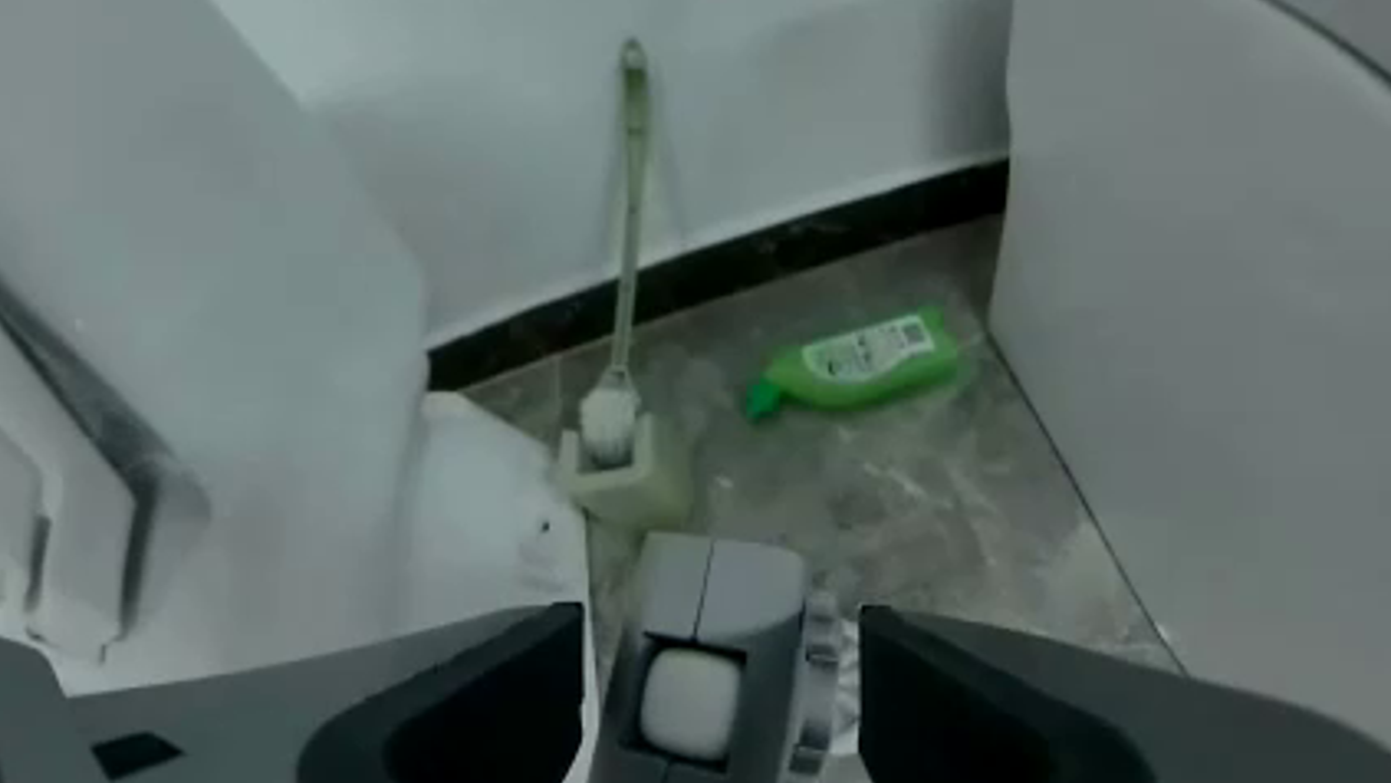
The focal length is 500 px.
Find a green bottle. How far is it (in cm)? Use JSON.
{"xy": [856, 370], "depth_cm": 49.3}
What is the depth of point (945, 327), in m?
0.531
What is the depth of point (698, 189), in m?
0.508
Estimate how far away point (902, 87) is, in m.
0.459
